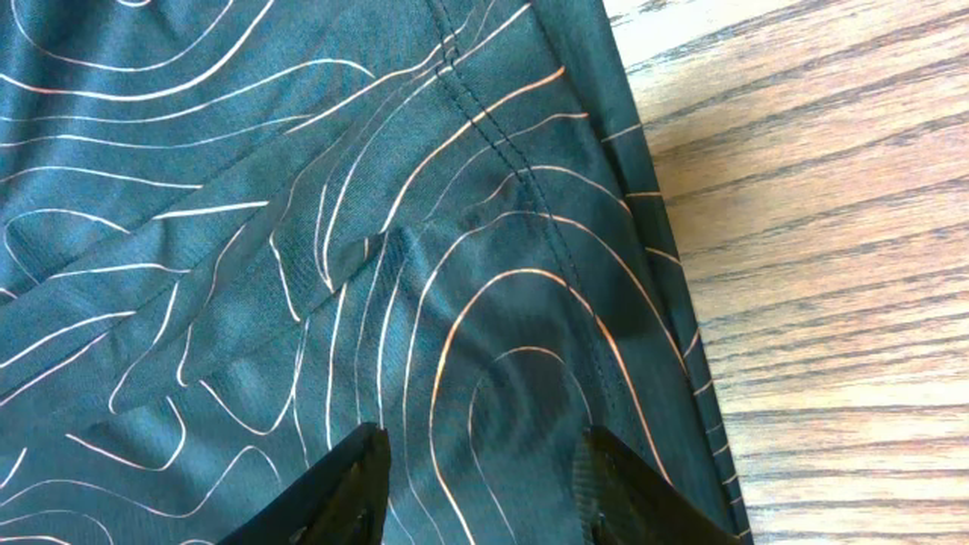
Input: The garment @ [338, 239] is the target. How far do I shift sideways and vertically to align?
Output: left 3.7 cm and up 2.5 cm
Input: How far in the gripper's pointing direction does the garment lie beyond the fingertips?
Output: 4.7 cm
